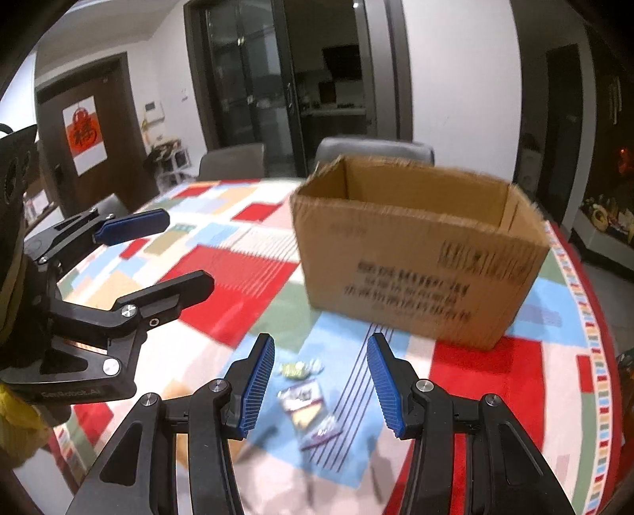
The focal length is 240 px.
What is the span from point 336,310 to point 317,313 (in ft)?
0.095

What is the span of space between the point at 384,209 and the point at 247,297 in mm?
239

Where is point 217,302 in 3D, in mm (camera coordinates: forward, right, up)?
(338, -152, -43)

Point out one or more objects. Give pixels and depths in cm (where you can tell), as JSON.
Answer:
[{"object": "pale green candy", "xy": [299, 369], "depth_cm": 23.9}, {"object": "brown door", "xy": [90, 139]}, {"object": "purple wrapper", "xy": [322, 430], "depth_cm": 19.0}]

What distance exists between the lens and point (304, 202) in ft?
0.673

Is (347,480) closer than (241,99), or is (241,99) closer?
(347,480)

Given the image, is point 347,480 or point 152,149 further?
point 152,149

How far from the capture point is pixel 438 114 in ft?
3.106

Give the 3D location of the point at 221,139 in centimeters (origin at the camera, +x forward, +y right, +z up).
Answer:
(170.9, -83.3, 112.4)

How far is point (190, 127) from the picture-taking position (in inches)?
62.37

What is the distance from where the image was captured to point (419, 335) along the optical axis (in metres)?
0.255

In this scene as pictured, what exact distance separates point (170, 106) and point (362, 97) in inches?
101.53

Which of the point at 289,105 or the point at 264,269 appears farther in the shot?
the point at 289,105

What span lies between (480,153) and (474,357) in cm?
123.3

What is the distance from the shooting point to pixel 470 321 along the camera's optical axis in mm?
205

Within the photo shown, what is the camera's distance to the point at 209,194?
745 millimetres

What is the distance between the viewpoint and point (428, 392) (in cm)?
7.2

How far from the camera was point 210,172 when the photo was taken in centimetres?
87.6
